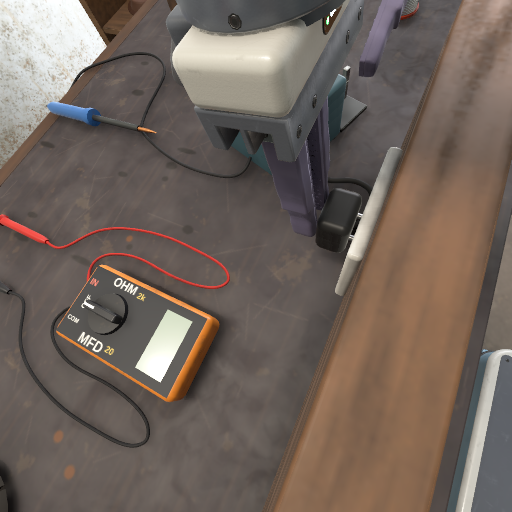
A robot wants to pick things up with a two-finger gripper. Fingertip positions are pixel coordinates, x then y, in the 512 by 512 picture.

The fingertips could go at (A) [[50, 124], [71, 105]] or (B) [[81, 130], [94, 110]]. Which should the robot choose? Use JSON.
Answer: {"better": "B", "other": "off_balance"}

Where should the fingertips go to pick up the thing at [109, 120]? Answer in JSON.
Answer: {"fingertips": [[84, 137], [101, 105]]}

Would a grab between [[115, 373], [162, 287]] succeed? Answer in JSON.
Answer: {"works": true}

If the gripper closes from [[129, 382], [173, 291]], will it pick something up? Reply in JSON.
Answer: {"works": true}

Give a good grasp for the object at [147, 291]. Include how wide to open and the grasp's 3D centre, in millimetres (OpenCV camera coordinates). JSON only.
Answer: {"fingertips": [[113, 372], [162, 286]], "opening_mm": 90, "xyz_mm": [-115, 70, 282]}

